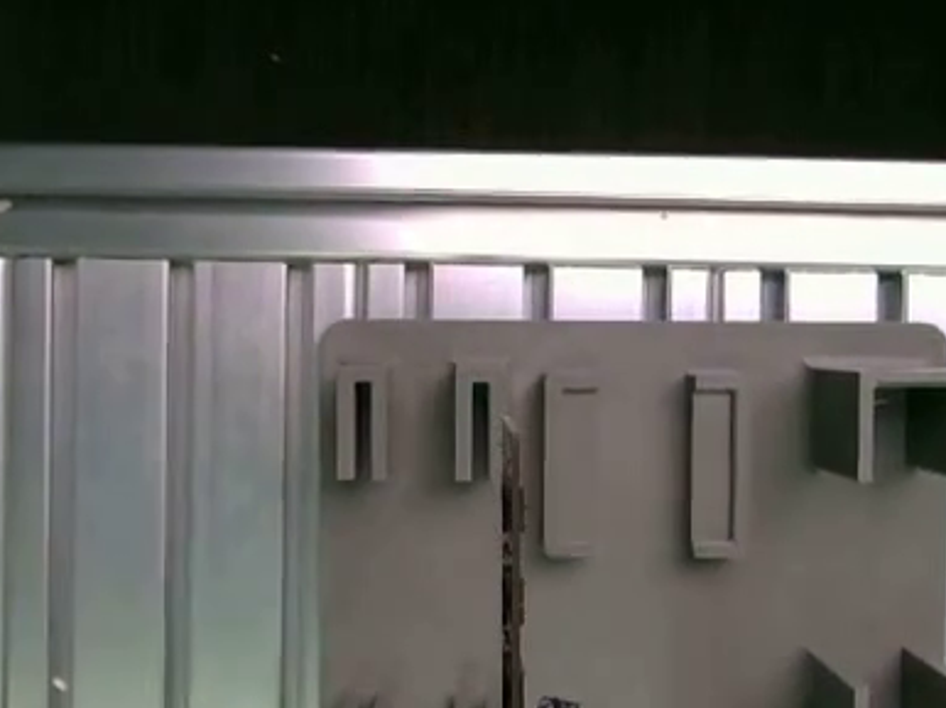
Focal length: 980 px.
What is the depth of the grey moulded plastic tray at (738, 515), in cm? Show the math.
Real span ≈ 20.5 cm
Edges: (323, 600), (945, 604)
Span in the image = √((945 − 323)² + (604 − 600)²) = 622 px
Depth = focal length × real span ÷ span in the image = 980 × 20.5 ÷ 622 = 32.3 cm
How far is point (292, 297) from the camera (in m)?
0.322
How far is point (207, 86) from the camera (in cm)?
107.1
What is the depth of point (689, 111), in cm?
107.8
